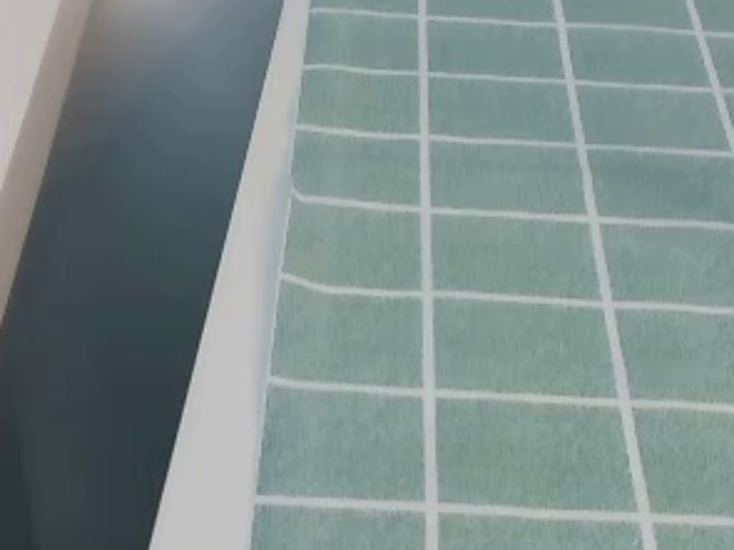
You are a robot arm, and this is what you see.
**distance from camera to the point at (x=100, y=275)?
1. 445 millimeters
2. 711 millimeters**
2

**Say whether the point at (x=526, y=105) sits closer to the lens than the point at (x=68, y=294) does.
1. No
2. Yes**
2

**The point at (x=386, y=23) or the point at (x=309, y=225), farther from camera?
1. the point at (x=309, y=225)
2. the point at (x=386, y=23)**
2

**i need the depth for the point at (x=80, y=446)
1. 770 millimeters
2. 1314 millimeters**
1

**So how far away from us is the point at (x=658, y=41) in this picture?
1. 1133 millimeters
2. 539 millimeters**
2

